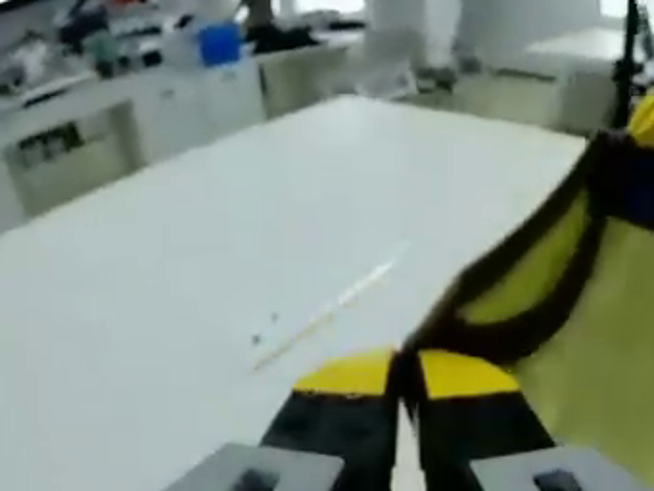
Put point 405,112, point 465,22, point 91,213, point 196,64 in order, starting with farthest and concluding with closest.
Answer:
point 465,22
point 196,64
point 405,112
point 91,213

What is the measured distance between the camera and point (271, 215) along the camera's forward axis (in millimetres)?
582

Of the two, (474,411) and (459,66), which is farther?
(459,66)

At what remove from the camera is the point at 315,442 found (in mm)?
76

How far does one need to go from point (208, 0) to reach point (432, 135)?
19.595 ft

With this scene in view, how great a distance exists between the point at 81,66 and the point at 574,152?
19.294 ft

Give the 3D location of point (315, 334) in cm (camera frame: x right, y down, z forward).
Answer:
(-1.2, 8.3, 37.7)

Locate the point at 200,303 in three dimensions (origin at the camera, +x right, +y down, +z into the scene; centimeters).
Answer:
(-14.0, 6.7, 43.2)

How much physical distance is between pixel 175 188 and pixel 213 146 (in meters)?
0.22

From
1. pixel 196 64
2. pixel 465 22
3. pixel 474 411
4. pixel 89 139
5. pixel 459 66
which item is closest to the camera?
pixel 474 411

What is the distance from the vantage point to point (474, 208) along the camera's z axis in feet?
1.72

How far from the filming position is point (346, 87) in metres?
2.36

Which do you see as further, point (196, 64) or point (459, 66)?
point (459, 66)

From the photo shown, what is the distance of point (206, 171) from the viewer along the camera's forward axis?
75.6 cm

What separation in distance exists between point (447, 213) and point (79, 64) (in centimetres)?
582.7

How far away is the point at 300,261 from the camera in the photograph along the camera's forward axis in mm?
477

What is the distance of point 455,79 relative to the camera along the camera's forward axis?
305.2 cm

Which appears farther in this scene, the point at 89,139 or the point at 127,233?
the point at 89,139

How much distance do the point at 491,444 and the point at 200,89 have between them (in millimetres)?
2274

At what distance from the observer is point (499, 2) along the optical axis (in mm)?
3783

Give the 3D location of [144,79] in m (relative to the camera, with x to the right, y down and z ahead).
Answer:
(-1.205, -0.982, 2.267)

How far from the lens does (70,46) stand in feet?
14.21

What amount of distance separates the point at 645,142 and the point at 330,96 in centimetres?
234.5
